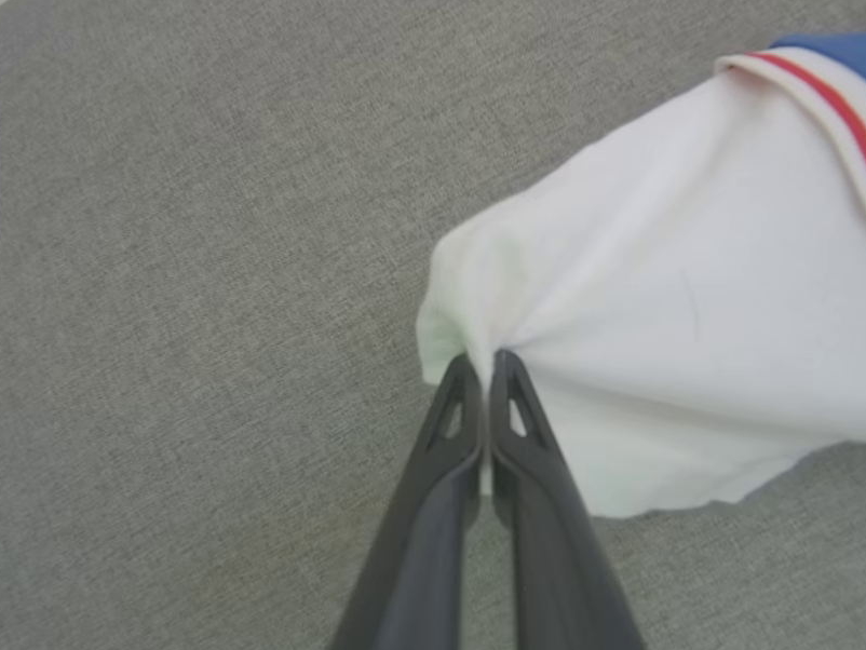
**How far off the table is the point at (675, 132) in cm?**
2 cm

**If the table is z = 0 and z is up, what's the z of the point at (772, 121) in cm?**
2 cm

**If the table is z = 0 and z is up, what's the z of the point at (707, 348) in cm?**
3 cm

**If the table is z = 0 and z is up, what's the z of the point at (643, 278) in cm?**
3 cm

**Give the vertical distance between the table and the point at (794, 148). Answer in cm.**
2 cm

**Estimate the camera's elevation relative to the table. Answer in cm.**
15 cm

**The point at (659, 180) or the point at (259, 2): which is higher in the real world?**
the point at (659, 180)

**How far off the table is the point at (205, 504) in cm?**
0 cm

